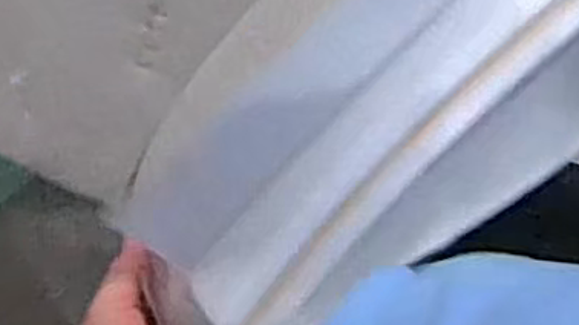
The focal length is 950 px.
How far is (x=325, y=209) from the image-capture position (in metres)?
0.586

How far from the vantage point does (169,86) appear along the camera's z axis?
0.765 meters

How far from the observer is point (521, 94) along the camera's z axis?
592 millimetres

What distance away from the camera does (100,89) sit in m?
0.766

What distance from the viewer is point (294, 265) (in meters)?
0.587

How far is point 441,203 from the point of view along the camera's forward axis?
59.0 cm

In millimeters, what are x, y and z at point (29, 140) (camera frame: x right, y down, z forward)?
(-208, -18, 768)

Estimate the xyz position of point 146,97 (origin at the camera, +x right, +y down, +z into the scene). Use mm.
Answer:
(-115, -52, 765)

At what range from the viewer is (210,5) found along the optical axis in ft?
2.498

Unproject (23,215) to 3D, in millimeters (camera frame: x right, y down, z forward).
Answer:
(-429, 84, 1558)

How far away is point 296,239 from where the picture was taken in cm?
58.6

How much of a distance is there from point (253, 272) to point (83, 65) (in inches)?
10.73

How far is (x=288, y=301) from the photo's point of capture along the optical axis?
586 mm

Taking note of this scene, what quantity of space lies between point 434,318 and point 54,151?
43.4cm
